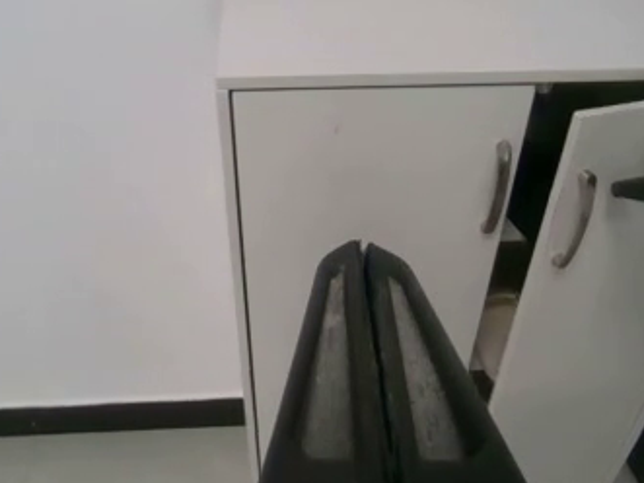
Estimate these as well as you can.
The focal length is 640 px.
- measured depth of the surface at [639, 382]: 75.2 cm
- estimated 3D distance, the ajar door @ [606, 382] to the cabinet @ [469, 32]: 43.4 cm
- depth reading for the cabinet @ [469, 32]: 57.8 cm
- distance from camera to the ajar door @ [606, 382]: 73.9 cm
